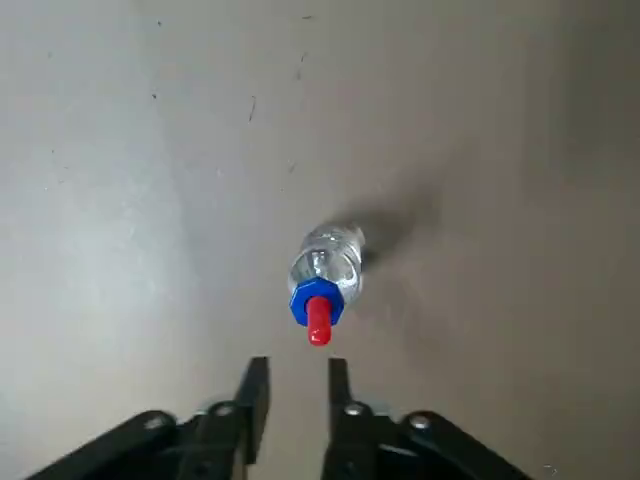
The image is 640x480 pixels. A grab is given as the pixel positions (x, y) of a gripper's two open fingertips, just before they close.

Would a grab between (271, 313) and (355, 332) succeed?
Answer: Yes

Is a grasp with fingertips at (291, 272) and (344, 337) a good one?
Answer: Yes

